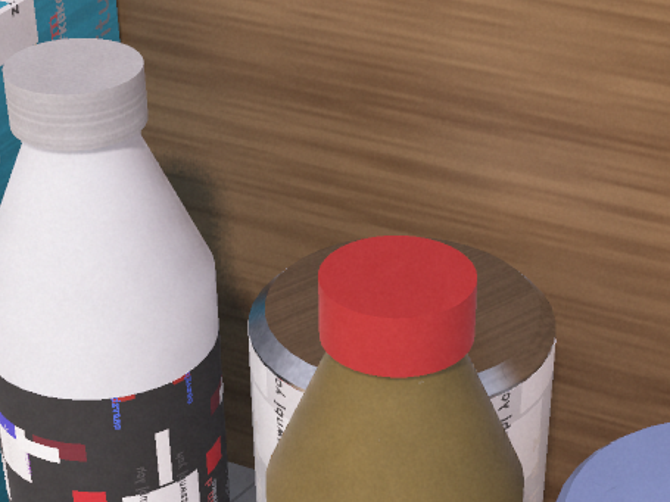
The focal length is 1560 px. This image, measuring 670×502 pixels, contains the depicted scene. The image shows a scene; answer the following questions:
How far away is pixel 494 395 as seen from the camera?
1.141ft

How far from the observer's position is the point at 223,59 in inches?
16.72

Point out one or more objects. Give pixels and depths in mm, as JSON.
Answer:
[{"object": "bottle", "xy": [108, 392], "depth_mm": 353}]

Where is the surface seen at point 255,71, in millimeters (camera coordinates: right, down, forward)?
(-21, -48, 422)

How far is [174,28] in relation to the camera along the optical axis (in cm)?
42.7

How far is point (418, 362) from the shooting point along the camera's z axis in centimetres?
28.6

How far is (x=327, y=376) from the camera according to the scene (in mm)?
299

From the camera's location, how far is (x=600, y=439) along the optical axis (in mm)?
427

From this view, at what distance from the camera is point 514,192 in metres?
0.40

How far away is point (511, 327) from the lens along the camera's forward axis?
1.192 ft
